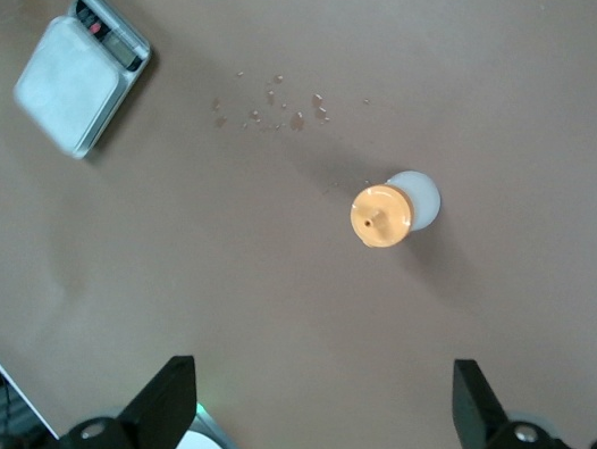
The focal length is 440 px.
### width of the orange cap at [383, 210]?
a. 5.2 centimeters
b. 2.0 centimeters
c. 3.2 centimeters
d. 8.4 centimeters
a

